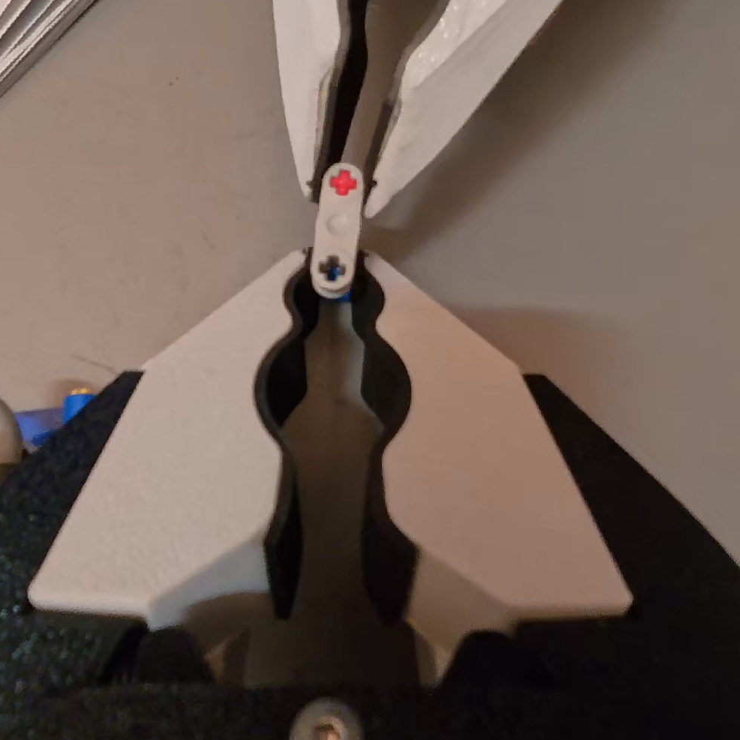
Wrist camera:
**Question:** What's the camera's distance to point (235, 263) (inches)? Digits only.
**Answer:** 5.9

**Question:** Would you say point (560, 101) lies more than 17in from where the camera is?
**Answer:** No.

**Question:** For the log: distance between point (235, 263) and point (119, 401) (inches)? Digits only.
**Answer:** 2.7

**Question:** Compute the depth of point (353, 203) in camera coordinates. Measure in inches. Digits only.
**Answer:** 4.2

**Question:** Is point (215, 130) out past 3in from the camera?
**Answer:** Yes.

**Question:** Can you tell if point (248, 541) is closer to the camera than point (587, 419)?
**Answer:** Yes.

